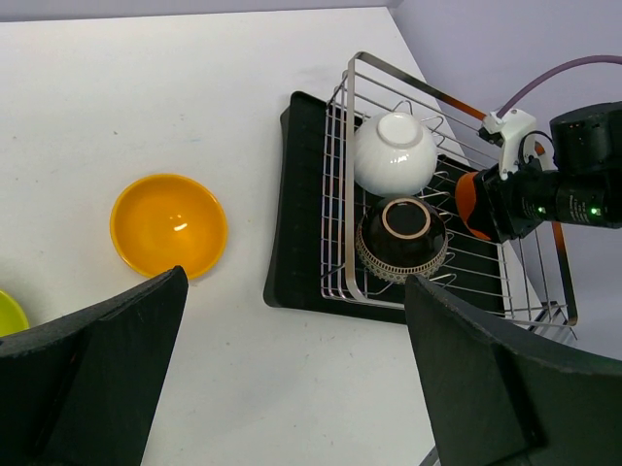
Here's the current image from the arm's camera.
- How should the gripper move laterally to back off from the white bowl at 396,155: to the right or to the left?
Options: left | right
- left
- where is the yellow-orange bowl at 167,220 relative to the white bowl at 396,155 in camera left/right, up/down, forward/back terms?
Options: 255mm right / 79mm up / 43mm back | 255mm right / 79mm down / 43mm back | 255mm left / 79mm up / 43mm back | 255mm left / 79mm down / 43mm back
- 255mm left / 79mm down / 43mm back
